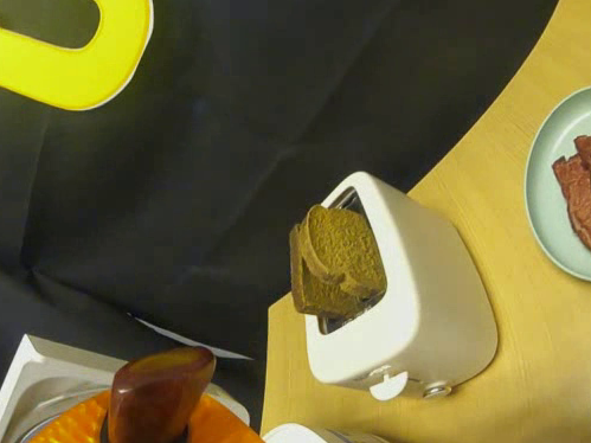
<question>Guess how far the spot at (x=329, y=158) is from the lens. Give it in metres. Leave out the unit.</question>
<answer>0.549</answer>
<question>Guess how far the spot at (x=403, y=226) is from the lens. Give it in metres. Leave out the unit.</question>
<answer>0.331</answer>
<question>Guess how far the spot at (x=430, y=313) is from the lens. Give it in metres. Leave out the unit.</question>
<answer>0.274</answer>
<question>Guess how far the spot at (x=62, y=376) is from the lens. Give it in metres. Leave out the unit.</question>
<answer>0.191</answer>
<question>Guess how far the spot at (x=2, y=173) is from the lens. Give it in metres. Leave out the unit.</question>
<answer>0.527</answer>
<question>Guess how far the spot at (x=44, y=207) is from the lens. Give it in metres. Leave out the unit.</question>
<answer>0.583</answer>
